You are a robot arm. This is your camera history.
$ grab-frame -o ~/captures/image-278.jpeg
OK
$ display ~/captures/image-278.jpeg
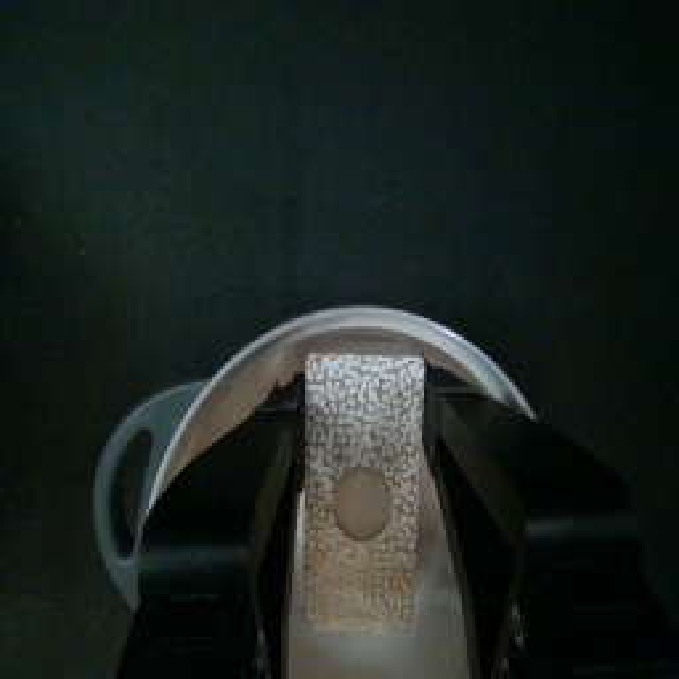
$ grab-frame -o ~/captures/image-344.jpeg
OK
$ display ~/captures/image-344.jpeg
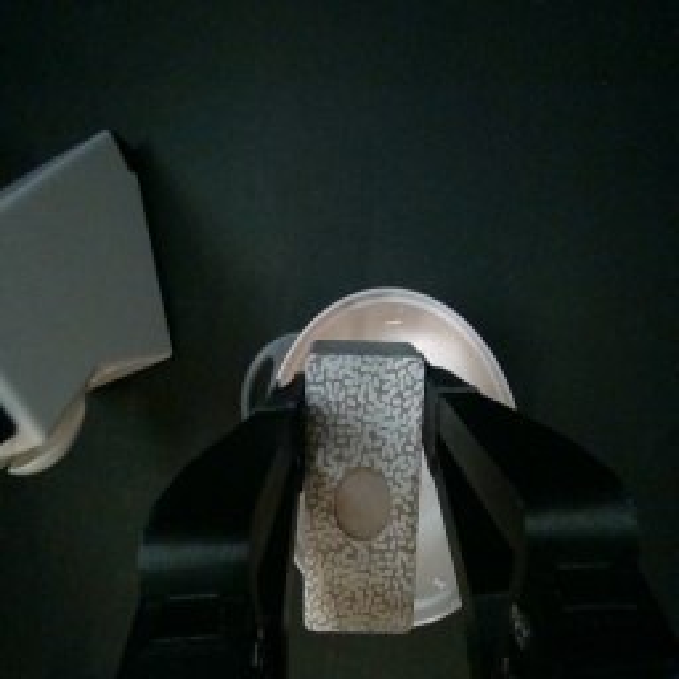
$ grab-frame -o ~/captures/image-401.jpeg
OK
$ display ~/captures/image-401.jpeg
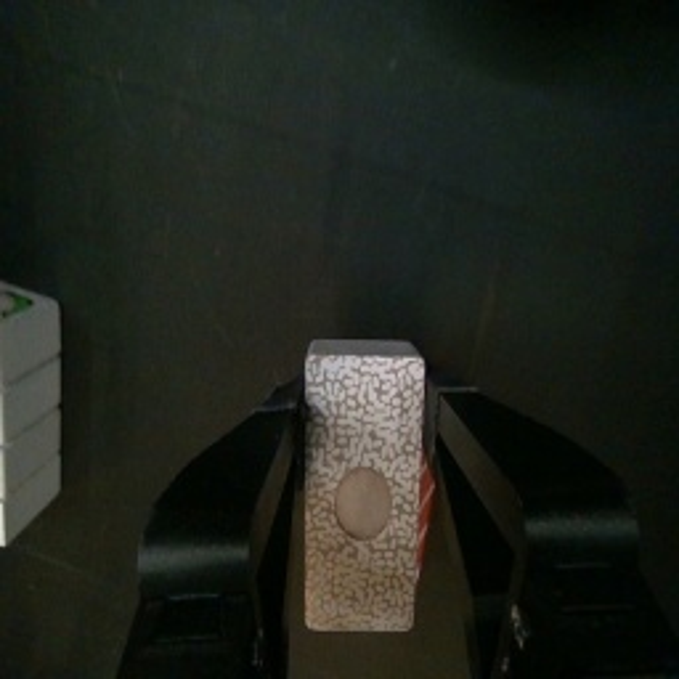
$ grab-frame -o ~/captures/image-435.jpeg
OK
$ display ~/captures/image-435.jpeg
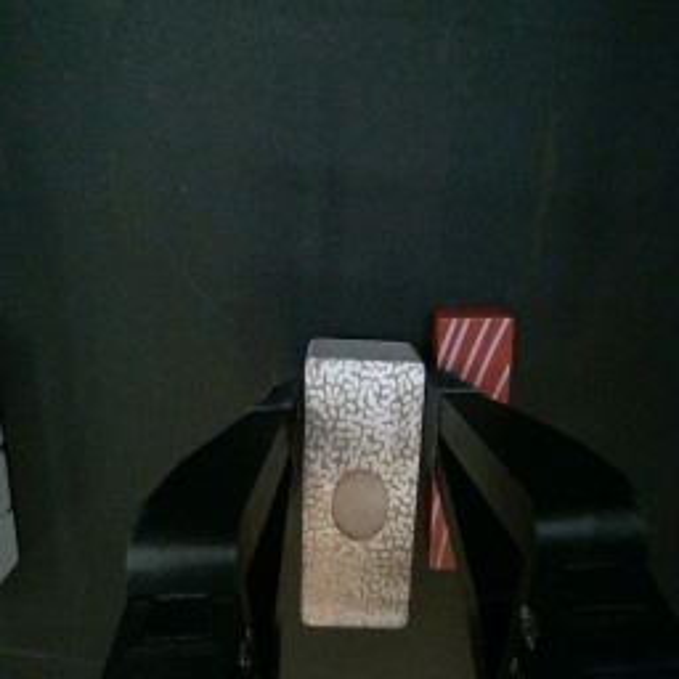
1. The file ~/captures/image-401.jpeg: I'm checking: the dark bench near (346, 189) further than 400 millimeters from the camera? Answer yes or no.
No.
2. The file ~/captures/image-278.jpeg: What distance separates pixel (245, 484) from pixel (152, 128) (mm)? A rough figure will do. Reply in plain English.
118 millimeters or so.
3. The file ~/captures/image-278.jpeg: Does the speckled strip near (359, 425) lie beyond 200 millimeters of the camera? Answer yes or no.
No.
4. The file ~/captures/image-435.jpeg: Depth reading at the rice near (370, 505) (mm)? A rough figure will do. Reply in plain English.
The camera is 130 millimeters from the rice near (370, 505).
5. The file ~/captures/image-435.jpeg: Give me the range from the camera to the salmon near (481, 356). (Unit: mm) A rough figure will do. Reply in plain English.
Roughly 132 millimeters.
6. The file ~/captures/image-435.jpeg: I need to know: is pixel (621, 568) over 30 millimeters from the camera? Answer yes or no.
Yes.
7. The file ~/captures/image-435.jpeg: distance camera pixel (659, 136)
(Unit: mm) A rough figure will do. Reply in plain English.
Maybe 123 millimeters.
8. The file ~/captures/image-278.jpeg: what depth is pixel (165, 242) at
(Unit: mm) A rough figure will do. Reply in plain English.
Its depth is about 156 millimeters.
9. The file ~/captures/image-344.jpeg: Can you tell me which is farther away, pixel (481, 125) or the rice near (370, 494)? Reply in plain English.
It would be pixel (481, 125).
